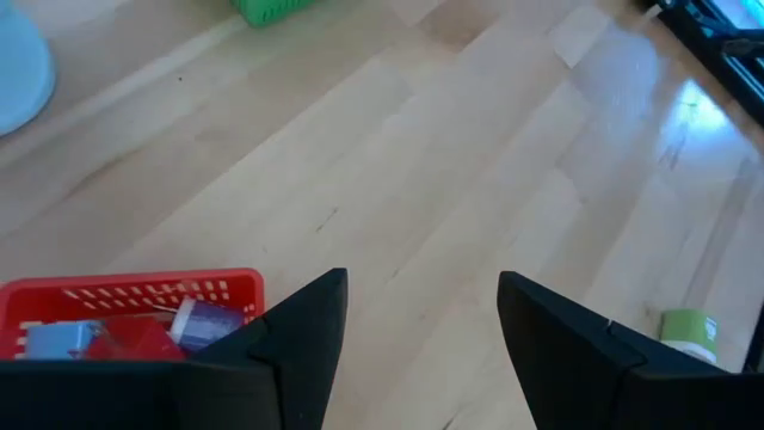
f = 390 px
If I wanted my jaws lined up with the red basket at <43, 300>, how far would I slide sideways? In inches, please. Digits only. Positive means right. -7
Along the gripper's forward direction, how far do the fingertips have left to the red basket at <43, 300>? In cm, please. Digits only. 6
